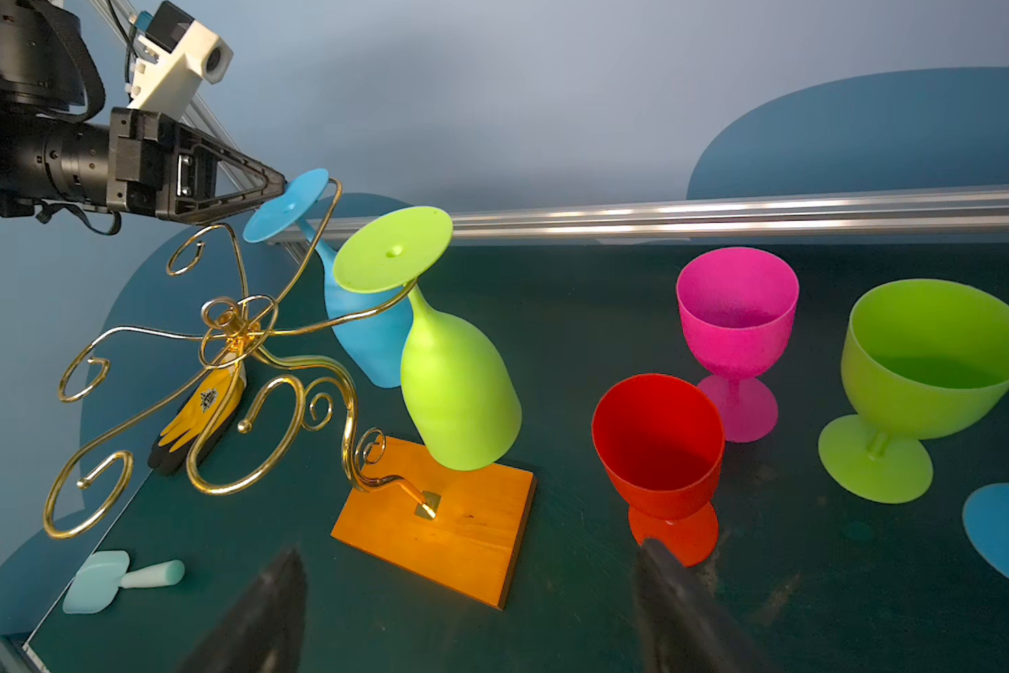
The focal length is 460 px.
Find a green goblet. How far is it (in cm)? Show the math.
Position in the image: (941, 344)
Opposite edges: (828, 472), (979, 290)
Apparent size = sqrt((979 - 828)^2 + (472 - 290)^2) = 236 px
Physical size ≈ 18.0 cm
Distance = focal length * physical size / apparent size = 460 * 18.0 / 236 = 35.1 cm
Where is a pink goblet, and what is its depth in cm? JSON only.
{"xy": [736, 290], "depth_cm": 40.3}
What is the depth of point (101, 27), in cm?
71.4
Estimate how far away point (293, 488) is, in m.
0.61
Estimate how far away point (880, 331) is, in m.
0.33
